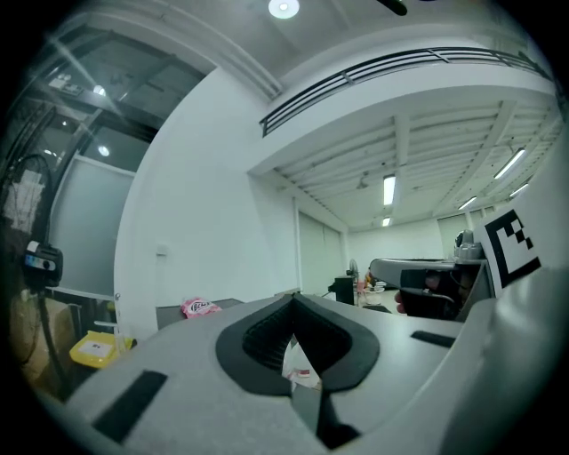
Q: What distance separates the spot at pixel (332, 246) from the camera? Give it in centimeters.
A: ~435 centimeters
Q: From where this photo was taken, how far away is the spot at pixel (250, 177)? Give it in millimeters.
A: ~1812 millimeters
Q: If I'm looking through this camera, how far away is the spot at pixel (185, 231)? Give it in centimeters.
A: ~105 centimeters
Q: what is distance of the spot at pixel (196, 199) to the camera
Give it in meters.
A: ~1.18 meters
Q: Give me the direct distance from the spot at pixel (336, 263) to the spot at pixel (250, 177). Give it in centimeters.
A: ~402 centimeters
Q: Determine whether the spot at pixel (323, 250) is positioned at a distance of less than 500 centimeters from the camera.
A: yes
